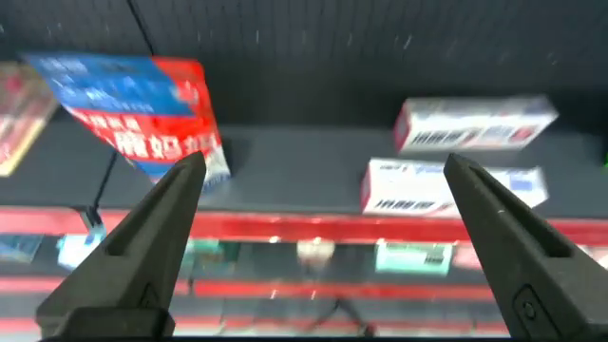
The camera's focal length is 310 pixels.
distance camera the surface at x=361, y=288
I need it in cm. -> 75.4 centimetres
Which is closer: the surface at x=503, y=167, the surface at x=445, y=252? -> the surface at x=503, y=167
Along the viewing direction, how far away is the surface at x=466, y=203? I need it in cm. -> 11.8 centimetres
